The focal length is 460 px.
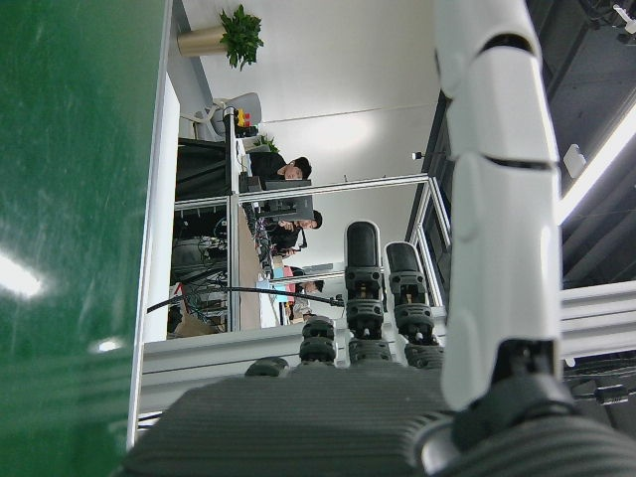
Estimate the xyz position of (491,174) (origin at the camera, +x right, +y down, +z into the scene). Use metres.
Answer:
(0.039, -0.015, 0.105)

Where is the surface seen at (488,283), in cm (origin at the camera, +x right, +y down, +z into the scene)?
(3.7, 0.9, 10.0)

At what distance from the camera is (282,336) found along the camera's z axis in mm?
445

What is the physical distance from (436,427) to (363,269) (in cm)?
14.9

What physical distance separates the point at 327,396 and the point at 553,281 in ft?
0.195

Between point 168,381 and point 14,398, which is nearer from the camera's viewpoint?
point 14,398

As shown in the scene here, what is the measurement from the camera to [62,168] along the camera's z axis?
8.98 inches

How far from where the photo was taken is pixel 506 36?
0.116 m

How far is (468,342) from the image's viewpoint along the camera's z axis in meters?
0.102

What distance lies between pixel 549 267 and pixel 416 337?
13.5 cm

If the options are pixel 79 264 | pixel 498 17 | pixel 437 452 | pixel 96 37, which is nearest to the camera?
pixel 437 452

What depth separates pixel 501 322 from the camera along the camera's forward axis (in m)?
0.097

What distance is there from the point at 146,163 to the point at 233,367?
19.8 cm

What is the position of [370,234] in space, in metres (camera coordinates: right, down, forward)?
(0.029, -0.005, 0.267)

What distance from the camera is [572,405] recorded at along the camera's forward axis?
93 mm

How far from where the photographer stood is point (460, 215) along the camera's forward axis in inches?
4.35

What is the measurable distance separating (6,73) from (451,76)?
0.591 ft

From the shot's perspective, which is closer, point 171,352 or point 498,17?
point 498,17

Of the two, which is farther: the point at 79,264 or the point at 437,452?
the point at 79,264

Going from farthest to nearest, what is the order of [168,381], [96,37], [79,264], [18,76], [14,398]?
1. [168,381]
2. [96,37]
3. [79,264]
4. [18,76]
5. [14,398]

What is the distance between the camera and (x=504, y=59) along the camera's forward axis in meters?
0.113

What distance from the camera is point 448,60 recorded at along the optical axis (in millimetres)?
125

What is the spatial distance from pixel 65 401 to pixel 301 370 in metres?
0.140
